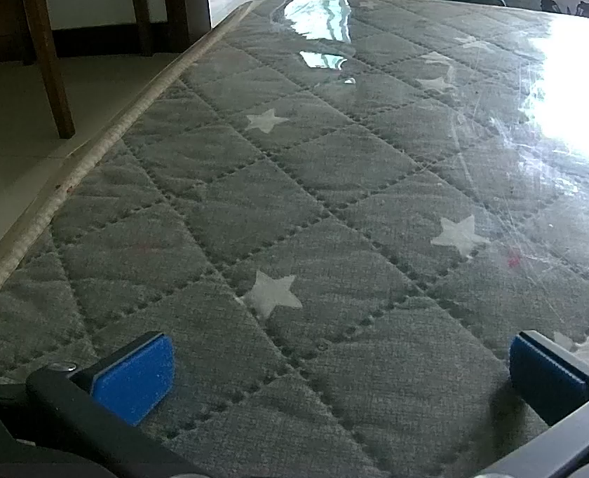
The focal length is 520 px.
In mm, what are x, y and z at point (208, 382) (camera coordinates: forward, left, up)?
(153, 26, -43)

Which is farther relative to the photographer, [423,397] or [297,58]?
[297,58]

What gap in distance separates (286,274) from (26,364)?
9.8cm

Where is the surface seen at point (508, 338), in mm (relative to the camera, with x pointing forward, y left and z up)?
(156, -68, -33)

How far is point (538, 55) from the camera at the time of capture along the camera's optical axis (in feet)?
1.097

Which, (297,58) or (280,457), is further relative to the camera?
(297,58)

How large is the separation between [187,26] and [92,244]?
212.5 cm

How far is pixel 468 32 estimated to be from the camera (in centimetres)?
37.3

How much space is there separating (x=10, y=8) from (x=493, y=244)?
268.1cm

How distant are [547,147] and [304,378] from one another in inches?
6.94

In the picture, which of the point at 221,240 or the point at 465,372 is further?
the point at 221,240

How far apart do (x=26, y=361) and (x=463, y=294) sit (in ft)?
0.502

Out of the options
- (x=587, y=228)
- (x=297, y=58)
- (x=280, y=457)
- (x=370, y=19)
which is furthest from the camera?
(x=370, y=19)

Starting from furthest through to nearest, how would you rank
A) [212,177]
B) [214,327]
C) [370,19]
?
[370,19]
[212,177]
[214,327]

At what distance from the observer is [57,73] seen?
1.495 meters

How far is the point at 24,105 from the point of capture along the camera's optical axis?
189.8cm

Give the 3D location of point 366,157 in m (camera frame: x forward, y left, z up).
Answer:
(0.241, -0.033, 0.038)

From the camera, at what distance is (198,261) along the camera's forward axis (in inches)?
7.64

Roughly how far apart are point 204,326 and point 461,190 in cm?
12.2

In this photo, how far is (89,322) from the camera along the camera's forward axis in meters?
0.174

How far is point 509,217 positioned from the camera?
0.662ft

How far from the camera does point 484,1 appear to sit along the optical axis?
0.993 metres

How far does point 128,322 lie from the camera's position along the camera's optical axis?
0.568ft
